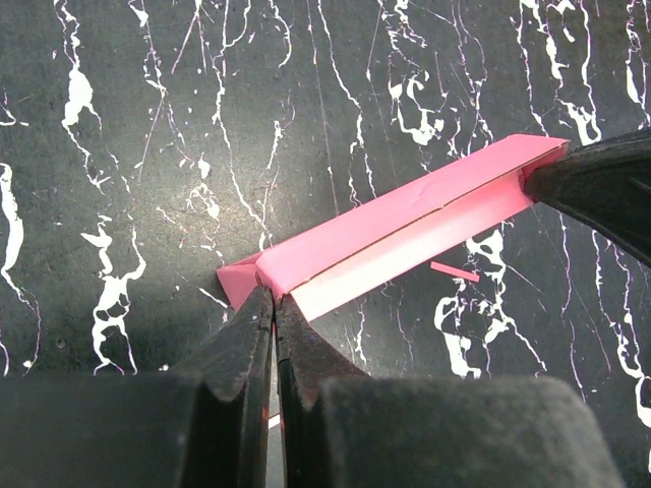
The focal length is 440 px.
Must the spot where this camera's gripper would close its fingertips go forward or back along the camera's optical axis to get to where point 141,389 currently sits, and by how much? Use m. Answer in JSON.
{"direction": "back", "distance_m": 0.117}

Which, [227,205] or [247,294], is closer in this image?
[247,294]

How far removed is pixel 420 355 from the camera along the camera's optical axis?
0.858ft

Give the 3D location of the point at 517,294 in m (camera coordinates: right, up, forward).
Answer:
(0.120, -0.032, 0.290)

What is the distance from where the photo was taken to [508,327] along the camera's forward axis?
28.6 cm

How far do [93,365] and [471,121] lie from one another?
0.257 metres

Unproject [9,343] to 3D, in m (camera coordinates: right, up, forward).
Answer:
(-0.142, -0.045, 0.183)

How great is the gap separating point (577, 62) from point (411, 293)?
207 millimetres

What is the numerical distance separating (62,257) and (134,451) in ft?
0.649

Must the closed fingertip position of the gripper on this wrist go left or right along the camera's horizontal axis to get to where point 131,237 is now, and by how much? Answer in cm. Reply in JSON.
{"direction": "left", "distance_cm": 7.6}

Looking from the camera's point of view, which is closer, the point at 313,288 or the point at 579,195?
the point at 313,288

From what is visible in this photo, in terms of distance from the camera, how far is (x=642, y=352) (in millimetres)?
329

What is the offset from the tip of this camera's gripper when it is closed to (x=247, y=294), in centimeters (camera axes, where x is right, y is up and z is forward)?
(-1.3, -0.1, 2.5)

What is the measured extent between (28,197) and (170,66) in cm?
9.4

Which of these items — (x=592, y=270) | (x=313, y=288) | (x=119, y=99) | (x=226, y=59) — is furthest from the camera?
(x=592, y=270)

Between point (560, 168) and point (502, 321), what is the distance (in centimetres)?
13.4

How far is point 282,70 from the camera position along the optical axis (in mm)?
240

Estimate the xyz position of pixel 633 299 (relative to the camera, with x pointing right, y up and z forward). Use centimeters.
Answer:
(21.4, -3.9, 32.9)

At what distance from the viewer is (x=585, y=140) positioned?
321 millimetres

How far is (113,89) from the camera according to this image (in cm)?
20.6

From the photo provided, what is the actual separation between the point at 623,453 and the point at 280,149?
307 millimetres

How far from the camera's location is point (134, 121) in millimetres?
209

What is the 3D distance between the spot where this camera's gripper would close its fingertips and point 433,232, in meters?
0.071

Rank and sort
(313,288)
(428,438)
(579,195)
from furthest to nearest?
(579,195) → (313,288) → (428,438)

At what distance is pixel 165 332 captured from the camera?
0.209 metres

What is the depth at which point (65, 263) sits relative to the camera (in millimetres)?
194

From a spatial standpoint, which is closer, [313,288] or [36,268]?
[313,288]
